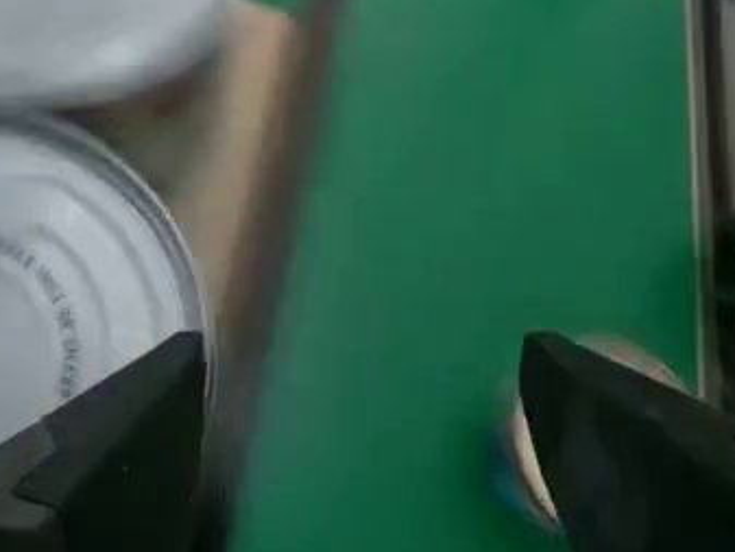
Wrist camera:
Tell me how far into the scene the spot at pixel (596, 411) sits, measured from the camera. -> 8.7 centimeters
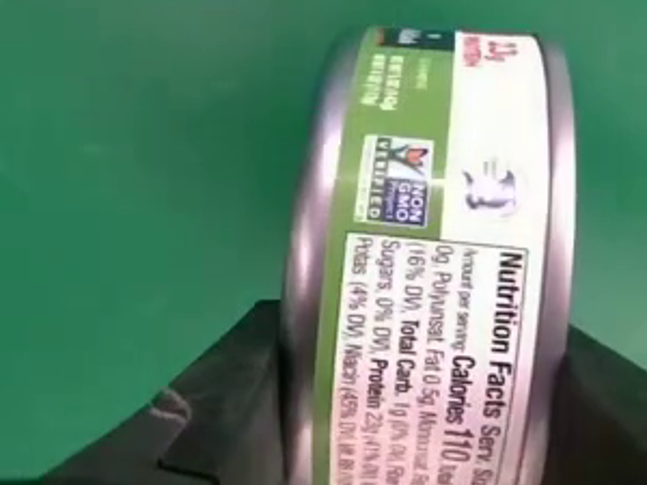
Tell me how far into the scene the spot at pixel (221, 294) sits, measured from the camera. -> 18.8 centimeters
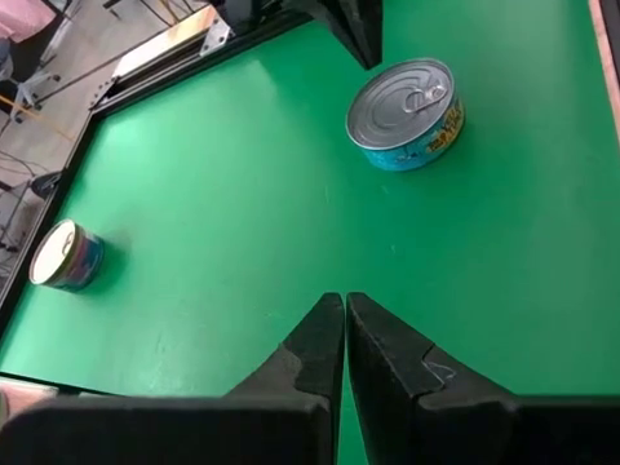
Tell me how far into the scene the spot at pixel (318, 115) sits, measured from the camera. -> 40.7 centimeters
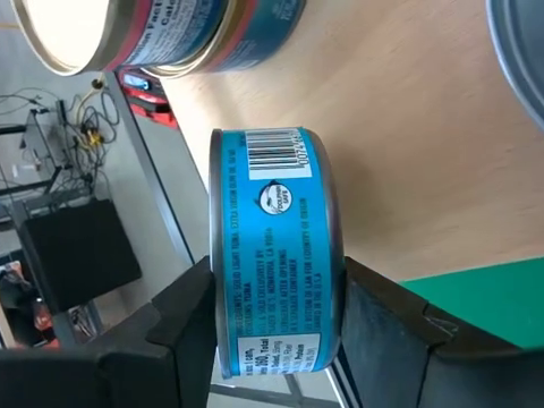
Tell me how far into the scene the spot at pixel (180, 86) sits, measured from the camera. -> 21.0 centimeters
